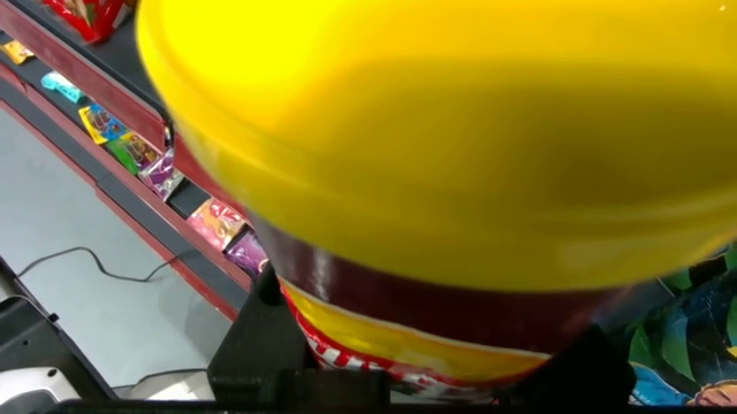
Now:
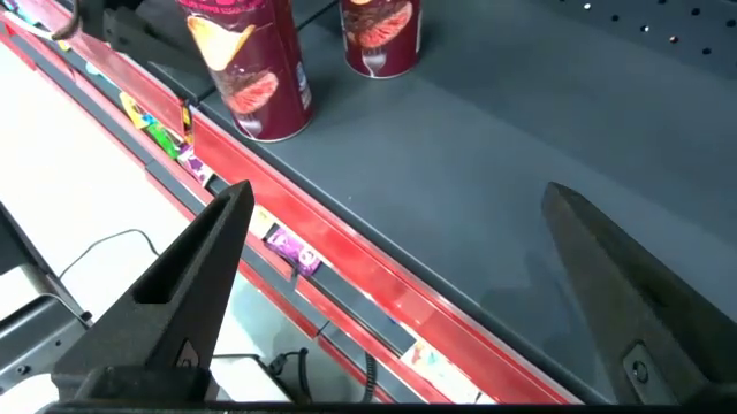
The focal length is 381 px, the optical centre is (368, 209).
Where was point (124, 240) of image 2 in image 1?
[71, 258]
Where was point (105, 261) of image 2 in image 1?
[47, 281]
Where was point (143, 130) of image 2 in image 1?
[102, 147]
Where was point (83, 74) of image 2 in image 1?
[37, 88]
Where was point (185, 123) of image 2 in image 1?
[166, 139]
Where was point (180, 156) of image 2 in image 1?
[141, 172]
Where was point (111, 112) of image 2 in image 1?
[67, 127]
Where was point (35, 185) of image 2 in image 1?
out of view
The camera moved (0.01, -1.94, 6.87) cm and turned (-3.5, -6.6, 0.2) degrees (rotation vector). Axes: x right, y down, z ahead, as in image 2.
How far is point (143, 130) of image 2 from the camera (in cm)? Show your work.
In image 1: (102, 147)
Lens distortion: small
Without the rotation = (102, 147) rotated by (3.5, 6.6, -0.2) degrees = (160, 129)
Disparity in x = 160 - 143 = 17 px
Pixels from centre = 160 - 368 = -208 px
Depth = (focal length * move right - pixels from centre * move ahead) / disparity = (381 * 0.01 - (-208) * 6.87) / 17 = (3.81 - (-1428.96)) / 17 = 1432.77 / 17 = 84.3 cm
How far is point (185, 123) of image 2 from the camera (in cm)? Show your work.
In image 1: (166, 139)
Lens distortion: small
Without the rotation = (166, 139) rotated by (3.5, 6.6, -0.2) degrees = (217, 120)
Disparity in x = 217 - 185 = 32 px
Pixels from centre = 217 - 368 = -151 px
Depth = (focal length * move right - pixels from centre * move ahead) / disparity = (381 * 0.01 - (-151) * 6.87) / 32 = (3.81 - (-1037.37)) / 32 = 1041.18 / 32 = 32.5 cm
